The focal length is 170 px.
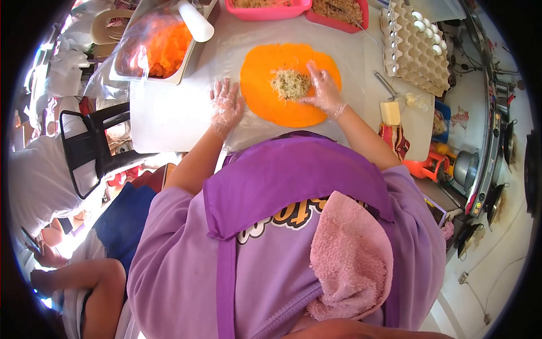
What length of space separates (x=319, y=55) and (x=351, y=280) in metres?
0.538

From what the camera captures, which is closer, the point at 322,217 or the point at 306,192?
the point at 322,217

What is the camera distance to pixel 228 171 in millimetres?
213

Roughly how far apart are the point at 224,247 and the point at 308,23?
0.597 m

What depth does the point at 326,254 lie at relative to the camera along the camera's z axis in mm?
103

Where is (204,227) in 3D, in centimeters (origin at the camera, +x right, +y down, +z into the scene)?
(-7.4, 5.7, 16.8)

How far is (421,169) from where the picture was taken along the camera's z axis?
0.954m

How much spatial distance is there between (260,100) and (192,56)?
0.819 feet

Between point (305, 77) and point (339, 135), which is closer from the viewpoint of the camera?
point (305, 77)

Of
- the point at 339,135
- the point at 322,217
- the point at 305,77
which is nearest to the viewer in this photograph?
the point at 322,217

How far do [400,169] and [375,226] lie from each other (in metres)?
0.264

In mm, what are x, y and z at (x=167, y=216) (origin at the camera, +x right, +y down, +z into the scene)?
(-145, 58, 199)

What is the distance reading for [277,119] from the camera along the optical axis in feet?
1.565

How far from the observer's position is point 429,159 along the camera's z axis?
935 mm

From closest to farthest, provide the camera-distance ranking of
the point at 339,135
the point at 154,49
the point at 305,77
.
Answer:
1. the point at 154,49
2. the point at 305,77
3. the point at 339,135

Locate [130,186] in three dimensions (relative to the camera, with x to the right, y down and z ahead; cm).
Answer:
(-56.0, 4.8, 49.8)

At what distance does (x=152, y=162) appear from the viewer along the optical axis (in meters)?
1.176

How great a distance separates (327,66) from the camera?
425 mm

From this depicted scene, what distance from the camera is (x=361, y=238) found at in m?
0.125

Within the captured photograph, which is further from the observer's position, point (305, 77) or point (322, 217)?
point (305, 77)

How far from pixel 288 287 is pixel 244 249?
0.168 ft

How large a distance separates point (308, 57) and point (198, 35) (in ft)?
1.070

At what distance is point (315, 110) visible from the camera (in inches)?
18.60
